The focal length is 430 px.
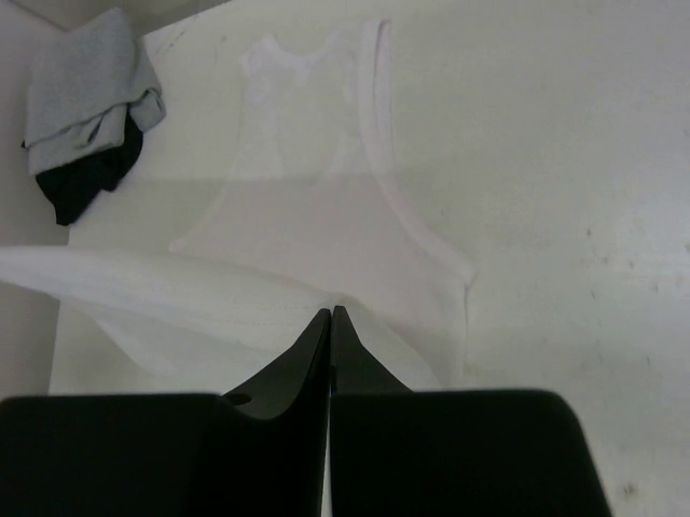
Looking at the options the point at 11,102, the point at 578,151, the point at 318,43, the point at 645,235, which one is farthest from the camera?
the point at 11,102

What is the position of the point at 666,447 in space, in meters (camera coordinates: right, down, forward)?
(0.188, 0.109, 0.247)

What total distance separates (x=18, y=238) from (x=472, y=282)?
68.3 cm

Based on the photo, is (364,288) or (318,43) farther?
(318,43)

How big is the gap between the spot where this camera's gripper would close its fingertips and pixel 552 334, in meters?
0.199

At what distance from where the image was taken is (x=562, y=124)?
11.54 inches

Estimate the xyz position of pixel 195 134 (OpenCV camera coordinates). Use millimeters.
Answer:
(-180, -153, 503)

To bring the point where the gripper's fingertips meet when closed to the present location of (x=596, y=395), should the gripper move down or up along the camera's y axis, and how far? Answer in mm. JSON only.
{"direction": "down", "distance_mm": 66}

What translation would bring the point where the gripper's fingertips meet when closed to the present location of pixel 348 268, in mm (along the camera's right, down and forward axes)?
(7, -14, 224)

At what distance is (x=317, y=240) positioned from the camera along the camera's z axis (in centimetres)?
39.4

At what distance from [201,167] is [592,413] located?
446mm

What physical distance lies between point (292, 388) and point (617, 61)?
31.7 cm

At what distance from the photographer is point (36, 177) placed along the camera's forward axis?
24.41 inches

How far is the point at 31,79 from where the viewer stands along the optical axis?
64.7 cm

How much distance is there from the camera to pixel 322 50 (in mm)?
412

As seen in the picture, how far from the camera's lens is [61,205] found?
2.025 feet

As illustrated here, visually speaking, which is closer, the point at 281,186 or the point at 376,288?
the point at 376,288

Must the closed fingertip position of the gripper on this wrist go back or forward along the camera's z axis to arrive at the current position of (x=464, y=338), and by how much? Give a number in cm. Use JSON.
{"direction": "forward", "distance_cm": 16.6}

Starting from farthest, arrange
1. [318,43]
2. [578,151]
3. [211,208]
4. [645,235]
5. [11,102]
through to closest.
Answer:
[11,102]
[211,208]
[318,43]
[578,151]
[645,235]

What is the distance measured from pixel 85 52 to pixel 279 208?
1.244 feet

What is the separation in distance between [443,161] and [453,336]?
13.8 centimetres

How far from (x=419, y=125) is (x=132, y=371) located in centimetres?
44.7

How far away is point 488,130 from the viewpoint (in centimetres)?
32.0

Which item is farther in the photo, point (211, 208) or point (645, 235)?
point (211, 208)

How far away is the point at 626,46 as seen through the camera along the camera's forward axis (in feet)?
0.909

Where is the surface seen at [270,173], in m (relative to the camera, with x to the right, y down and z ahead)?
(-0.078, -0.090, 0.433)

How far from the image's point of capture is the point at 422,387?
323 millimetres
